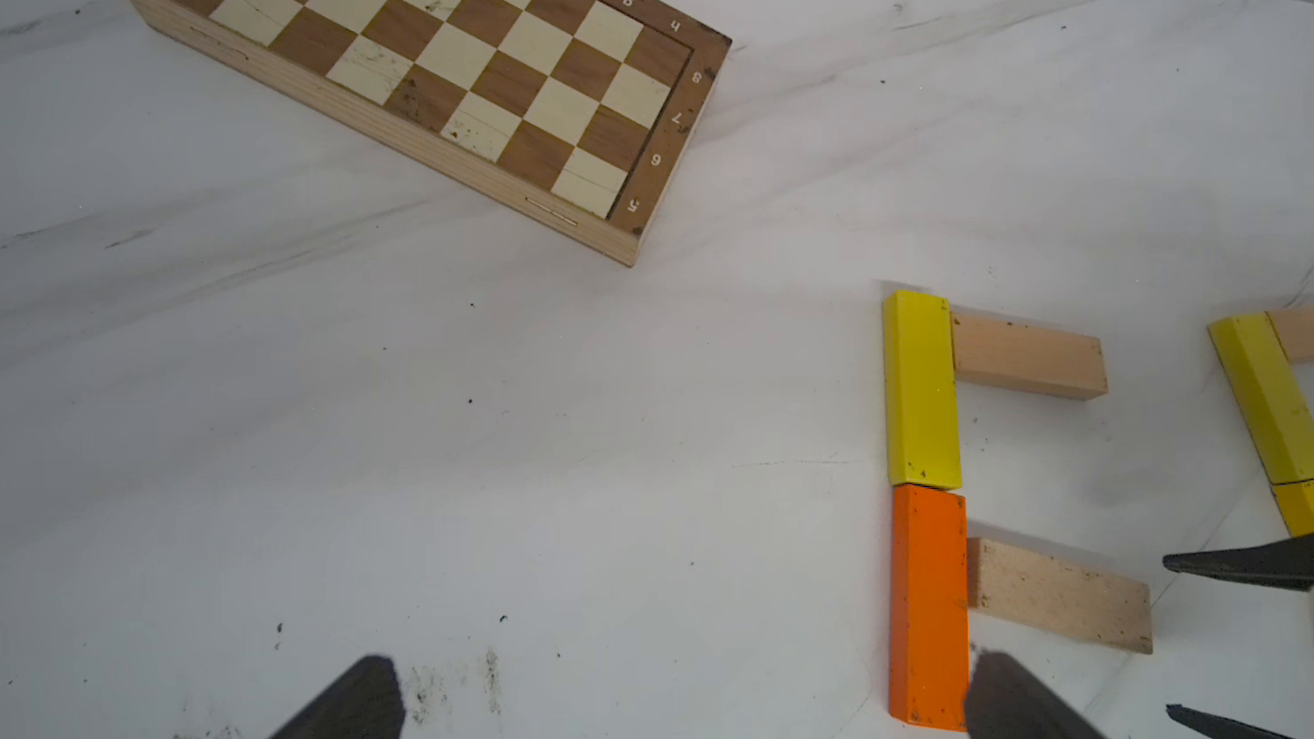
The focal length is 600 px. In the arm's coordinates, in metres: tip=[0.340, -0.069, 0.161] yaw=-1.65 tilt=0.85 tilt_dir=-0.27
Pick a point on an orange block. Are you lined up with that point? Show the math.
Orange block: at (928, 531)
Going straight down, the gripper lands at: (606, 634)
Error right in the picture ~ 0.137 m
Error up in the picture ~ 0.037 m
Picture right, in the arm's axes = (cos(yaw), sin(yaw)) = (cos(-1.65), sin(-1.65)) = (-0.079, -0.997)
Picture up, in the arm's axes = (-sin(yaw), cos(yaw)) = (0.997, -0.079)
Move = error right * picture right + error up * picture up = 0.137 * (-0.079, -0.997) + 0.037 * (0.997, -0.079) = (0.026, -0.140) m
New position = tip + move = (0.340, -0.069) + (0.026, -0.140) = (0.366, -0.209) m
Distance to move = sqrt(0.026**2 + (-0.140)**2) = 0.142 m
Lined up (within 0.02 m)? 0.142 >= 0.02, so no
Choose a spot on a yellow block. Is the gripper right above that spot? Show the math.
Yellow block: at (921, 409)
Going straight down, the gripper lands at: (606, 634)
Error right in the picture ~ 0.140 m
Error up in the picture ~ 0.088 m
Picture right, in the arm's axes = (cos(yaw), sin(yaw)) = (cos(-1.65), sin(-1.65)) = (-0.079, -0.997)
Picture up, in the arm's axes = (-sin(yaw), cos(yaw)) = (0.997, -0.079)
Move = error right * picture right + error up * picture up = 0.140 * (-0.079, -0.997) + 0.088 * (0.997, -0.079) = (0.077, -0.147) m
New position = tip + move = (0.340, -0.069) + (0.077, -0.147) = (0.417, -0.216) m
Distance to move = sqrt(0.077**2 + (-0.147)**2) = 0.166 m
Lined up (within 0.02 m)? 0.166 >= 0.02, so no
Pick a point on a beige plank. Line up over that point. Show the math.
Beige plank: at (1063, 598)
Going straight down, the gripper lands at: (606, 634)
Error right in the picture ~ 0.200 m
Error up in the picture ~ 0.012 m
Picture right, in the arm's axes = (cos(yaw), sin(yaw)) = (cos(-1.65), sin(-1.65)) = (-0.079, -0.997)
Picture up, in the arm's axes = (-sin(yaw), cos(yaw)) = (0.997, -0.079)
Move = error right * picture right + error up * picture up = 0.200 * (-0.079, -0.997) + 0.012 * (0.997, -0.079) = (-0.004, -0.200) m
New position = tip + move = (0.340, -0.069) + (-0.004, -0.200) = (0.336, -0.269) m
Distance to move = sqrt((-0.004)**2 + (-0.200)**2) = 0.200 m
Already lined up (within 0.02 m)? 0.200 >= 0.02, so no
